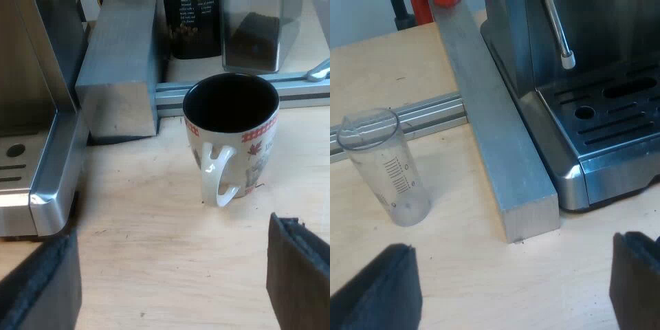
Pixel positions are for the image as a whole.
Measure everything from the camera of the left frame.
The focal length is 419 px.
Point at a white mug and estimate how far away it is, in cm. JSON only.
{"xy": [232, 133], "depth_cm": 33.5}
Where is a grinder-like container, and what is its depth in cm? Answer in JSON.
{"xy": [252, 34], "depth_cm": 51.5}
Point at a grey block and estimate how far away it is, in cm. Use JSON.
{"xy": [118, 69], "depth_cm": 46.1}
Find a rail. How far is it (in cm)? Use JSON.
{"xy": [316, 87], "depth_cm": 47.5}
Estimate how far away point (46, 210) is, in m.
0.38
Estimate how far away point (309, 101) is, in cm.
49.1
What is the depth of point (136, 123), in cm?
48.3
